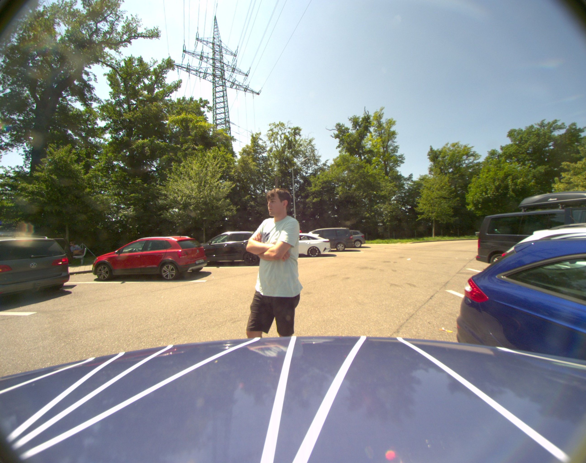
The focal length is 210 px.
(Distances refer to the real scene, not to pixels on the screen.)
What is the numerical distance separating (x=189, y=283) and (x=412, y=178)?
4284 centimetres

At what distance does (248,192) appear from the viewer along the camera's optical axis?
25.6m

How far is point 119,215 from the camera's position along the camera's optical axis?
59.9 ft

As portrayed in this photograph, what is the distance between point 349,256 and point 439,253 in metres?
5.80

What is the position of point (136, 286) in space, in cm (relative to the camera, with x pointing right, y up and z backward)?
(-522, -175, -683)

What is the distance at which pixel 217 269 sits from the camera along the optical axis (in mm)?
9570

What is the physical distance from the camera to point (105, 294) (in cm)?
605

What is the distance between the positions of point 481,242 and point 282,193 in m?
24.3

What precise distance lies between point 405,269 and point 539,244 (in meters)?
5.03

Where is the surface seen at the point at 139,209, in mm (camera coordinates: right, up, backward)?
(-15451, 2465, -20548)

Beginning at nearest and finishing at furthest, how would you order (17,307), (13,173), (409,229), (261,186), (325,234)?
(17,307) → (325,234) → (13,173) → (261,186) → (409,229)

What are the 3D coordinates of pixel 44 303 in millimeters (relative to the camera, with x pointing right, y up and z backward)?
(-6418, -1804, -5294)

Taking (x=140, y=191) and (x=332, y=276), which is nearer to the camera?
(x=332, y=276)

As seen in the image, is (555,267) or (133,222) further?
(133,222)

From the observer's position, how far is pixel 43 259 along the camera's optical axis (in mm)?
5404

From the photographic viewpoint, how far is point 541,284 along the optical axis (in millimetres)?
1407

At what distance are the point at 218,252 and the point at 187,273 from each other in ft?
8.65

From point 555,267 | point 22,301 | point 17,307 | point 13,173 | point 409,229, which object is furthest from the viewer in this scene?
point 409,229

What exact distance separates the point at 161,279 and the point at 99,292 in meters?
1.81

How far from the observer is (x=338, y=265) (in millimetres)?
9528

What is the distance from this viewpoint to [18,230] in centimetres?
1777

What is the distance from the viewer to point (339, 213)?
1230 inches

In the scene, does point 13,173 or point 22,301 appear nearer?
point 22,301
